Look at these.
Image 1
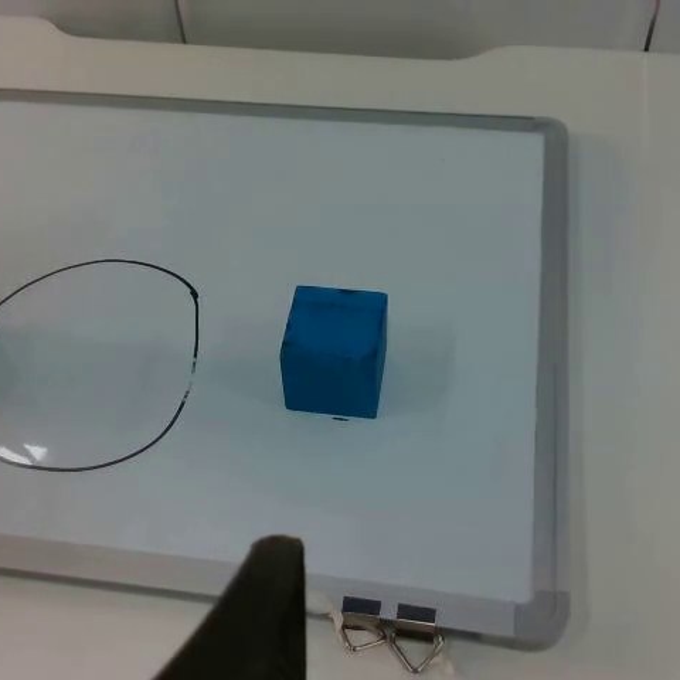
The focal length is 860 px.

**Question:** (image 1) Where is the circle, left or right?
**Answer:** left

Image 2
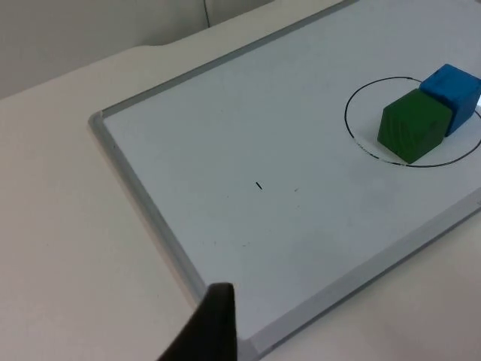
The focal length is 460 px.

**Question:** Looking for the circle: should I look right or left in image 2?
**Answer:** right

